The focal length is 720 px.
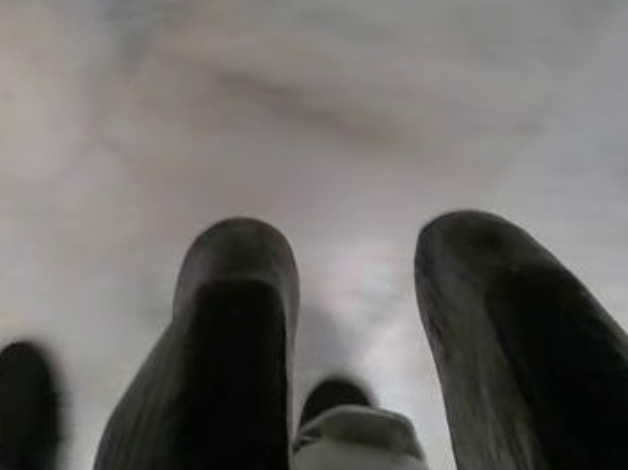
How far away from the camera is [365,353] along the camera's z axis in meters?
0.635

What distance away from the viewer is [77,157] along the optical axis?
0.634 metres

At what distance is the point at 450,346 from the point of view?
9.0 centimetres

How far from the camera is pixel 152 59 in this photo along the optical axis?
65.1 cm

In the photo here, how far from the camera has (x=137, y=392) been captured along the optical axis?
0.223ft

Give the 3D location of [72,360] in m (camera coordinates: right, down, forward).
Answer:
(-0.213, 0.111, 0.621)

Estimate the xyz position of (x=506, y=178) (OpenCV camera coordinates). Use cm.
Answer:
(16.9, -5.0, 66.1)

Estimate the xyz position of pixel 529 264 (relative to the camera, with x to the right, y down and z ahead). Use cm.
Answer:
(2.3, 0.3, 8.1)

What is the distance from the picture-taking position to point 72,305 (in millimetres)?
624

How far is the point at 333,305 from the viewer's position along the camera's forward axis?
2.091 ft

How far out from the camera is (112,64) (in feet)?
2.126

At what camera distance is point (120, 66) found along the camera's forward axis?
2.126 ft
